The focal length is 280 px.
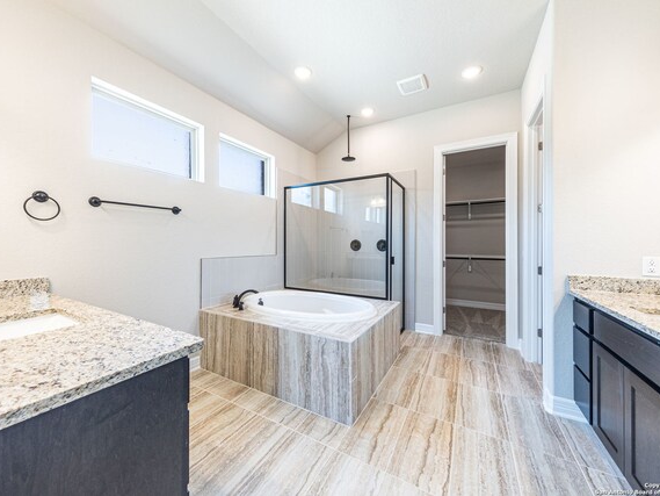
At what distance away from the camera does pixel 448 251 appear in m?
5.10

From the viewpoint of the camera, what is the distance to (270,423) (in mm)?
1742

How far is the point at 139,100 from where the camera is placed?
209 cm

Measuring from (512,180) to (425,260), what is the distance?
3.95 ft

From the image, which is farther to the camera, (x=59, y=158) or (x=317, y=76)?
(x=317, y=76)

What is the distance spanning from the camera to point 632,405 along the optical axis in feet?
3.86

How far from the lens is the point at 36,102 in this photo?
1.57m

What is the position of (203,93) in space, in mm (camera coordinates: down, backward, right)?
(-1392, -2500, -1147)

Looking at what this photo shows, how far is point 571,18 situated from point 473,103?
138 centimetres

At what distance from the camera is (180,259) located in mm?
2328

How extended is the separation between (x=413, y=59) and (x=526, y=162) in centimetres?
140

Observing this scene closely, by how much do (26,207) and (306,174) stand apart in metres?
2.88

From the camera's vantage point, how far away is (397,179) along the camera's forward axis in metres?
3.52

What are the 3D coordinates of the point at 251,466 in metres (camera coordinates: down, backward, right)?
(1.11, -1.41, -0.40)

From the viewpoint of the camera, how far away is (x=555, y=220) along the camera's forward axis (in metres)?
1.81

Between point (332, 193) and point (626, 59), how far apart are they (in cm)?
247

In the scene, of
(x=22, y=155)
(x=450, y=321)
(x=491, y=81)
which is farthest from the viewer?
(x=450, y=321)

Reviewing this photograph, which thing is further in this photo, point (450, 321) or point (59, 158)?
point (450, 321)

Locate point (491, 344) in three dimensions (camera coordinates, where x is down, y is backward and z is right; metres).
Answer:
(1.04, -3.06, 1.73)

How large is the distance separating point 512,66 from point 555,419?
2.81 metres

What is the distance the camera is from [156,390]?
733 millimetres

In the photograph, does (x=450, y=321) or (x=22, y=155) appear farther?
(x=450, y=321)

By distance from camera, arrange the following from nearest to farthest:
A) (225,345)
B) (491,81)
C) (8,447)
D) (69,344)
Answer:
(8,447) → (69,344) → (225,345) → (491,81)
